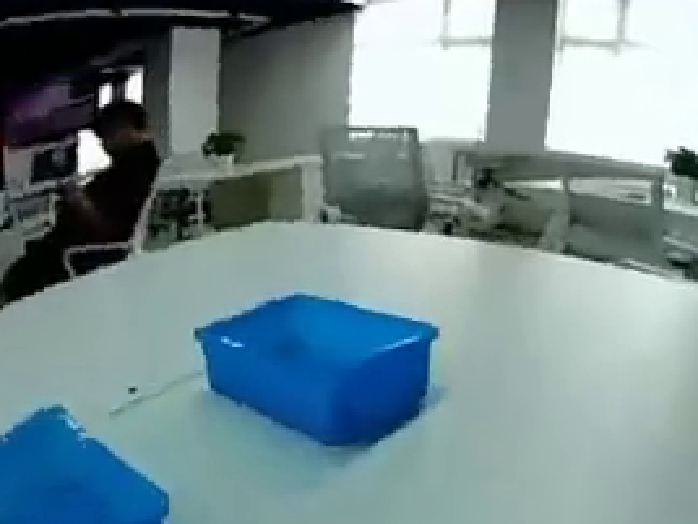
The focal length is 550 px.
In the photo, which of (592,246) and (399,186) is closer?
(592,246)

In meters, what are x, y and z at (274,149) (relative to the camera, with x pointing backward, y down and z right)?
(-6.211, -1.318, -0.867)

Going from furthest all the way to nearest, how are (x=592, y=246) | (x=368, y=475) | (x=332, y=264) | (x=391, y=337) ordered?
(x=592, y=246)
(x=332, y=264)
(x=391, y=337)
(x=368, y=475)

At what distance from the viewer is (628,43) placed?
4111 mm

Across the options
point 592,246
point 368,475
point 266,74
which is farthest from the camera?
point 266,74

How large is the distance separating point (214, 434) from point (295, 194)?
4.475m

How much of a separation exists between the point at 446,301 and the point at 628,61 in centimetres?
452.8

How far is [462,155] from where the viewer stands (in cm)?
509.6

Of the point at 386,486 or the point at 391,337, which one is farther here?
the point at 391,337

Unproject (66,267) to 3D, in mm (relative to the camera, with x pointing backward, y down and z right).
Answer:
(-2111, -70, -1187)

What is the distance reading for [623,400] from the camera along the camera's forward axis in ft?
1.303

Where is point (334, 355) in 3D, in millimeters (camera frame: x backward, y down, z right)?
(-490, 84, -13)

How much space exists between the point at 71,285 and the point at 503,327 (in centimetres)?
74.8

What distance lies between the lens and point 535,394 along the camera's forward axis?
0.409 meters

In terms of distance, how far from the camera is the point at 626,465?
30.8 cm

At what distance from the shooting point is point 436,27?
5.057 meters

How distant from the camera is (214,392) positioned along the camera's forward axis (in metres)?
0.444

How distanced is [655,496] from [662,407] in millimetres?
132

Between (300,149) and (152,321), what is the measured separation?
217.73 inches

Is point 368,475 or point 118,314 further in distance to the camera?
point 118,314

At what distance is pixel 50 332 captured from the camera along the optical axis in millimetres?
661

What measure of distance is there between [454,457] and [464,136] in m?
5.048

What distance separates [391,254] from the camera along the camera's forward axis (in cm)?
91.6
